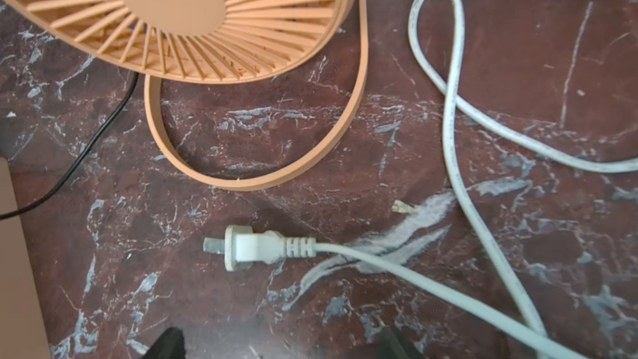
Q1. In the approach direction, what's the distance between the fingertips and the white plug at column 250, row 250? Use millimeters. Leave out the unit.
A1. 47

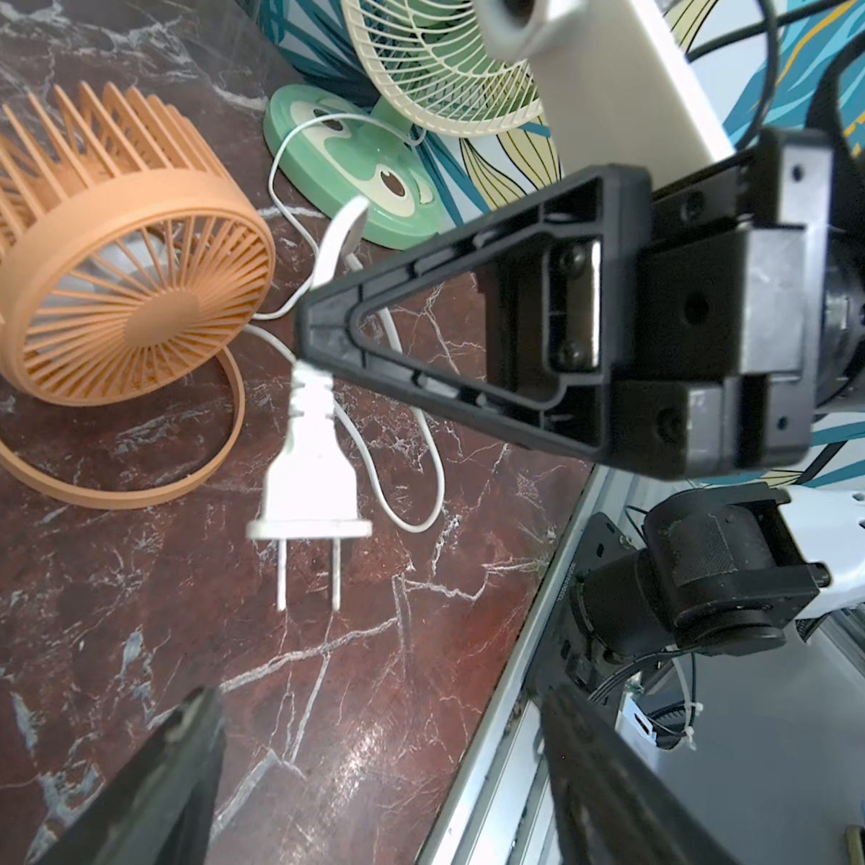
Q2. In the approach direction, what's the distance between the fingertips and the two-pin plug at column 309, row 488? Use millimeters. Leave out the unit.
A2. 33

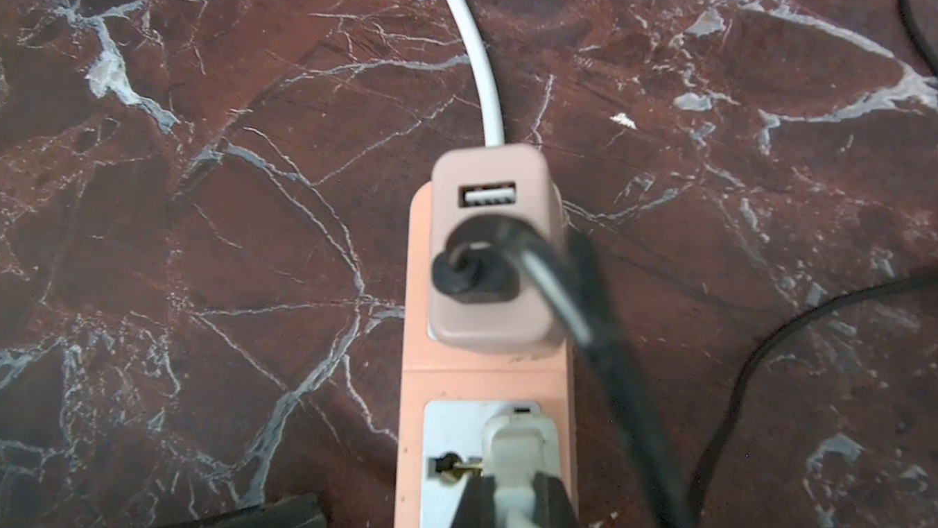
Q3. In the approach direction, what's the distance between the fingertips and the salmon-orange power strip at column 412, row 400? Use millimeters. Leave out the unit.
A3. 39

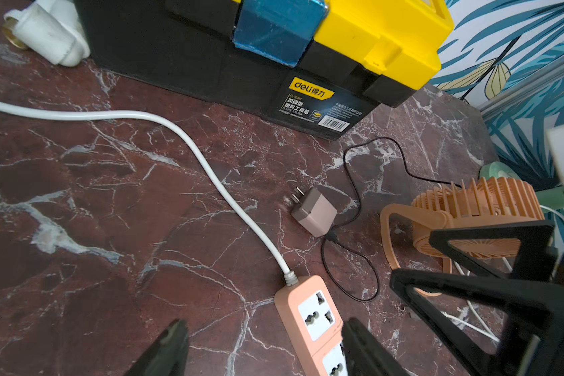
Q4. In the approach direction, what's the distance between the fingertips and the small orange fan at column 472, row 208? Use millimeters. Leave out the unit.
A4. 163

